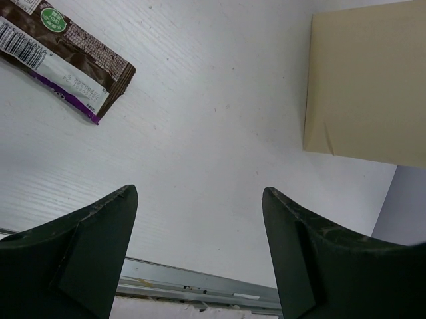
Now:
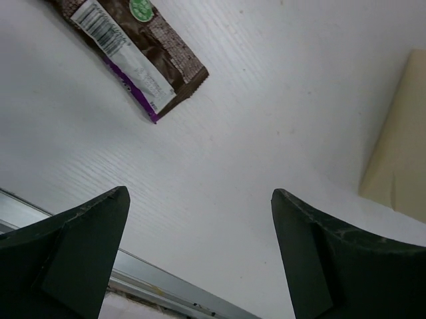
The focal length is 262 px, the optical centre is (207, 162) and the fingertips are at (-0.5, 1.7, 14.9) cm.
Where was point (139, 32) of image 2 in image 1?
[57, 42]
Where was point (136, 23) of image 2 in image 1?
[52, 34]
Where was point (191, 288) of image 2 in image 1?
[177, 272]
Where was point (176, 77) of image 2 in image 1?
[104, 77]
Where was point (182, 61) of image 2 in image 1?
[106, 61]
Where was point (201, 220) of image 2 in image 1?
[167, 205]
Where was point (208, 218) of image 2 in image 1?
[174, 202]
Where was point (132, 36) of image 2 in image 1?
[52, 47]
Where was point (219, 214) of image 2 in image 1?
[183, 195]
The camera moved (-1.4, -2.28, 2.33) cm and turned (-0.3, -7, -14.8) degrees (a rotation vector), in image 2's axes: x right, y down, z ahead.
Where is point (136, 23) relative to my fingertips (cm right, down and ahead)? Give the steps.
Same point in image 1: (52, 34)
Lens distortion: small, but the point shifts too little to triangulate reliably
Depth ≈ 17.2 cm
Right of the camera = (x - centre x) * depth / focal length = (136 - 207) * 17.2 / 262 = -4.7 cm
Down from the camera = (y - centre y) * depth / focal length = (23 - 162) * 17.2 / 262 = -9.1 cm
Offset = (right, down, depth) - fingertips = (-4.7, -9.1, 17.2) - (-0.5, 1.7, 14.9) = (-4.2, -10.8, 2.3) cm
Between the fingers? no
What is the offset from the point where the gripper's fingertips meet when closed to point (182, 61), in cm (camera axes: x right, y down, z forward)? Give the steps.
Same point in image 1: (106, 61)
Lens distortion: small
Corrected for the turn = (106, 61) rotated by (0.3, 7, 14.8) degrees = (169, 45)
Parallax in y = 45 - 61 = -16 px
Pixels from centre = 45 - 162 = -117 px
Depth = (focal length * move down - pixels from centre * move ahead) / parallax = (262 * (-2.28) - (-117) * 2.33) / (-16) = (-597.36 - (-272.61)) / (-16) = -324.75 / (-16) = 20.3 cm
Right of the camera = (x - centre x) * depth / focal length = (182 - 207) * 20.3 / 262 = -1.9 cm
Down from the camera = (y - centre y) * depth / focal length = (61 - 162) * 20.3 / 262 = -7.8 cm
Offset = (right, down, depth) - fingertips = (-1.9, -7.8, 20.3) - (-0.5, 1.7, 14.9) = (-1.4, -9.5, 5.4) cm
Between the fingers? no
